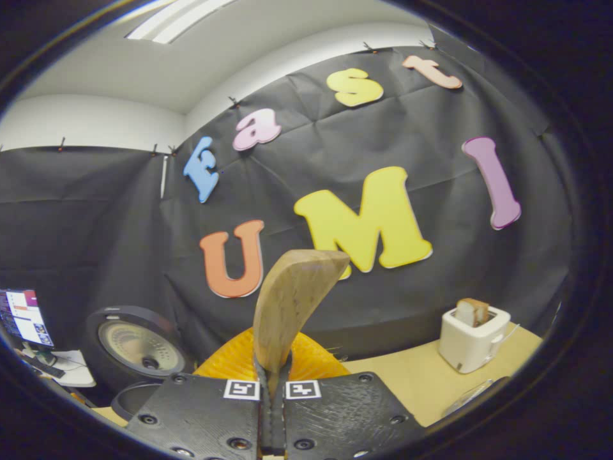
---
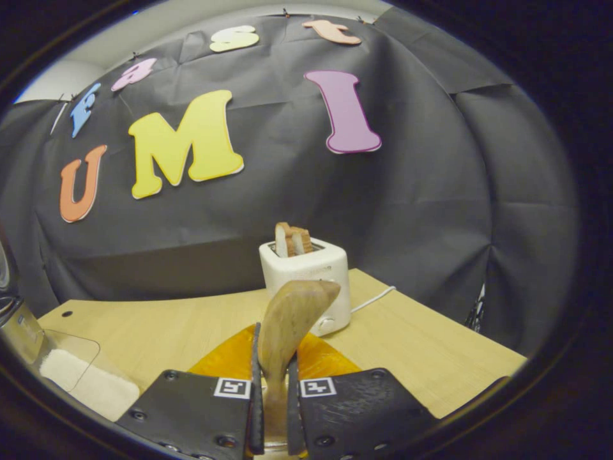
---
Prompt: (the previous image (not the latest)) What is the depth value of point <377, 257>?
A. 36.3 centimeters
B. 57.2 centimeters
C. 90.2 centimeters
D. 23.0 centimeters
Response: B. 57.2 centimeters

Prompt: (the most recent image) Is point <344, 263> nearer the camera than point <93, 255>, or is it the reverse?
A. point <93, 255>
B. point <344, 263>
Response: B. point <344, 263>

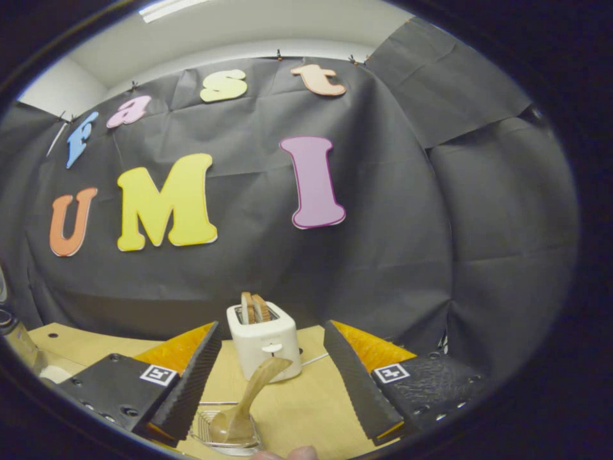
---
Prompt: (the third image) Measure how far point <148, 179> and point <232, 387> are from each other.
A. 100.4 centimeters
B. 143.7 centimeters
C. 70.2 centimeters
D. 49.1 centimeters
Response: C. 70.2 centimeters

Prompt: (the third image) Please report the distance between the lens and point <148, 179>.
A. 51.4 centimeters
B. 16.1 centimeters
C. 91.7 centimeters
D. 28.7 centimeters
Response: A. 51.4 centimeters

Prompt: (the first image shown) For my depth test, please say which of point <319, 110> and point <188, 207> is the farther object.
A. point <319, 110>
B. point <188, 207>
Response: B. point <188, 207>

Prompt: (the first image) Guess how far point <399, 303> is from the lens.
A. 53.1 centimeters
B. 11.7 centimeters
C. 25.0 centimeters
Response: A. 53.1 centimeters

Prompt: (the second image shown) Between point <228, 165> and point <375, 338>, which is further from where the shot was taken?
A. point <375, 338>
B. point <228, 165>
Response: B. point <228, 165>

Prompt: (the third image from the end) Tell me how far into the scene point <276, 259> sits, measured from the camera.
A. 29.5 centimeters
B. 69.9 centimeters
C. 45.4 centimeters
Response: B. 69.9 centimeters

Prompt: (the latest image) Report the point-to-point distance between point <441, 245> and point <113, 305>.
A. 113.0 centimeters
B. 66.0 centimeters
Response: A. 113.0 centimeters

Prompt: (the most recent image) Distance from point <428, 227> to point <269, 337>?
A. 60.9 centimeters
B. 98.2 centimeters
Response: A. 60.9 centimeters

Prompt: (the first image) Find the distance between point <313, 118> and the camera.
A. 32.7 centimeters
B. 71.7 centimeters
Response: B. 71.7 centimeters

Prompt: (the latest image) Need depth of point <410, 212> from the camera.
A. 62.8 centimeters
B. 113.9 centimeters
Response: A. 62.8 centimeters

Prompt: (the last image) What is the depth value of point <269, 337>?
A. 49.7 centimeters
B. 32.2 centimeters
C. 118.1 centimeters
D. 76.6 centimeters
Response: B. 32.2 centimeters

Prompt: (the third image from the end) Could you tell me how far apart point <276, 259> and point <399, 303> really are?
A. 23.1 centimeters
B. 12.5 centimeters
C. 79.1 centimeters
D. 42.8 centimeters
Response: D. 42.8 centimeters

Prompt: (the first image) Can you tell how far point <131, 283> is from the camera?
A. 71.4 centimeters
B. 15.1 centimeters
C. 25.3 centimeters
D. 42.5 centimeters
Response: A. 71.4 centimeters

